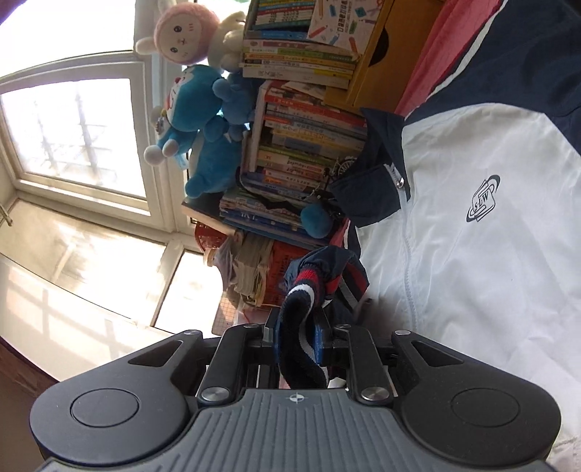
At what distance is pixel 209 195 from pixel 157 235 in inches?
20.99

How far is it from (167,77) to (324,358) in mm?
746

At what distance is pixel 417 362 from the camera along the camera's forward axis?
0.221 feet

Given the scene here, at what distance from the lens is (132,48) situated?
46.5 cm

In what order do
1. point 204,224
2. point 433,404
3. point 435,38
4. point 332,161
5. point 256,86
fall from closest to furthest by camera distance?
point 433,404 → point 435,38 → point 256,86 → point 332,161 → point 204,224

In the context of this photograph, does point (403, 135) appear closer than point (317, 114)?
Yes

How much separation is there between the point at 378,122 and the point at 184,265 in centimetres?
95.6

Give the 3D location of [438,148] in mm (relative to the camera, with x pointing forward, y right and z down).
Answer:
(222, 136, -98)

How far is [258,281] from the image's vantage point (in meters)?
0.710

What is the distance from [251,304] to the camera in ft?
2.901

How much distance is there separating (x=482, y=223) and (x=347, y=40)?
1.165 feet

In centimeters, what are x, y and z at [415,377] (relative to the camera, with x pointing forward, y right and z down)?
(6.3, 3.2, 3.4)

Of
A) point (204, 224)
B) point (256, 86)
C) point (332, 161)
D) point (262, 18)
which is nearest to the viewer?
point (262, 18)

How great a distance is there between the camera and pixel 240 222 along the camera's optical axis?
66.3 cm

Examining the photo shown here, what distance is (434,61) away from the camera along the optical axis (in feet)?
0.892

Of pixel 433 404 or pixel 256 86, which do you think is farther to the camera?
pixel 256 86

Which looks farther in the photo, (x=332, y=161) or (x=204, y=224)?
(x=204, y=224)

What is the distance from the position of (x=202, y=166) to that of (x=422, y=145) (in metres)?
0.480

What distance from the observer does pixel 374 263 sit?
1.103ft

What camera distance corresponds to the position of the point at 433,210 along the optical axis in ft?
0.745

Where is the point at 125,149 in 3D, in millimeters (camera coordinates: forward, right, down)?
(875, -682, -401)

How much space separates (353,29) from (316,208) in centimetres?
37.6

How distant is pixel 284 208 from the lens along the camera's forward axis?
24.04 inches
